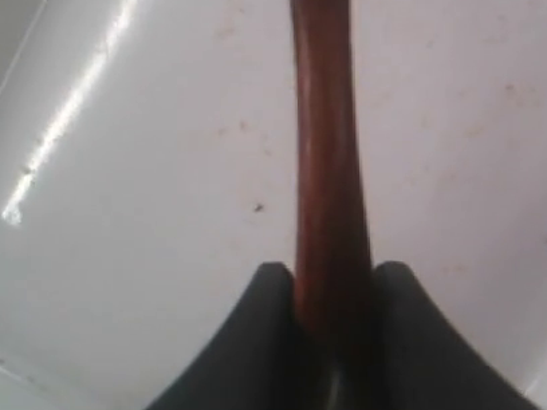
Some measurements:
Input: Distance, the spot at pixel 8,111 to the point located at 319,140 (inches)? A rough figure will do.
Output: About 5 inches.
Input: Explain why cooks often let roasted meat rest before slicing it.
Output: Resting helps the meat hold on to its juices, so less runs out when it is cut.
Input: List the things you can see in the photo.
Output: A long reddish-brown stick or handle, dark gripper fingers, and a shiny white surface with small brown specks.
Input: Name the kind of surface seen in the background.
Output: A glossy white surface with brown specks
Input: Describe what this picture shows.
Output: A dark gripper is at a long, reddish-brown stick-like object in front of a glossy white surface dotted with brown specks.
